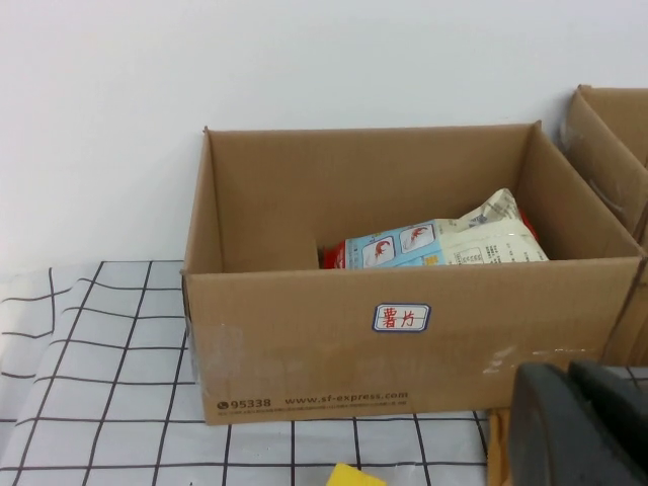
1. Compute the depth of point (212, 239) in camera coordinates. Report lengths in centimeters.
Depth: 52.8 centimeters.
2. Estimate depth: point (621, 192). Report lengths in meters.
0.461 meters, roughly.
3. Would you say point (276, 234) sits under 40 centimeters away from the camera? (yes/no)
No.
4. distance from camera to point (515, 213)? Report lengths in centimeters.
Looks like 51.6 centimeters.
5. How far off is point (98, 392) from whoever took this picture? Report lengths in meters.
I'd say 0.498 meters.
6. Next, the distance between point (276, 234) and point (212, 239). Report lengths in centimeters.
Just about 9.9 centimeters.
